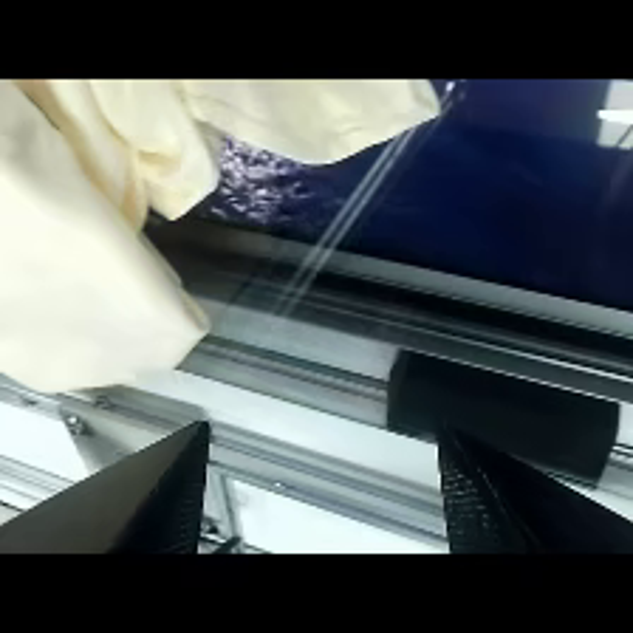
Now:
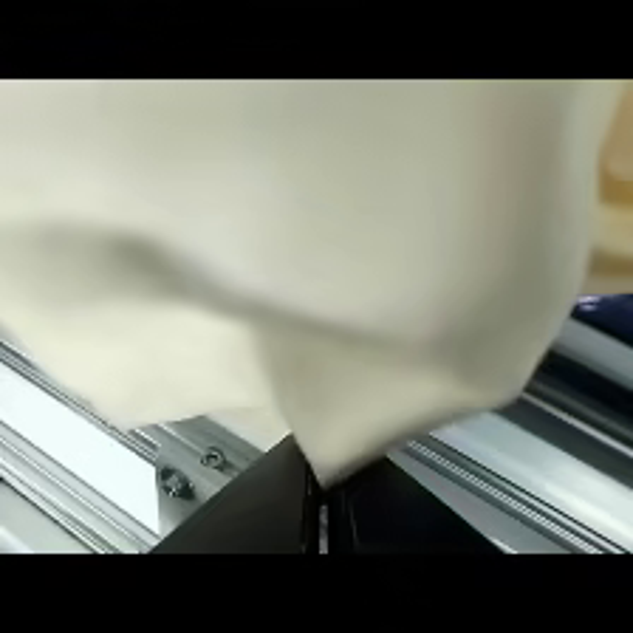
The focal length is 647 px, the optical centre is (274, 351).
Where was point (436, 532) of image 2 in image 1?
on the gripper
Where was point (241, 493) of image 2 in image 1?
on the gripper
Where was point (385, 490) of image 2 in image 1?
on the gripper
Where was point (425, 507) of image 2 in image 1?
on the gripper
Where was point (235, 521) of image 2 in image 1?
on the gripper
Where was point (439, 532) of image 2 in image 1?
on the gripper
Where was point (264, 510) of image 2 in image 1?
on the gripper
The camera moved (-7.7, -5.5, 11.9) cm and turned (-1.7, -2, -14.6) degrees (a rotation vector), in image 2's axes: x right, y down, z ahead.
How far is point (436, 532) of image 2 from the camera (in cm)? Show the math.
Same point in image 1: it moves with the camera, so can't triangulate
Depth by eye: about 11.0 cm
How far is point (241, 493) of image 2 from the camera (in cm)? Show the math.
Same point in image 1: it moves with the camera, so can't triangulate
Depth by eye: about 12.7 cm
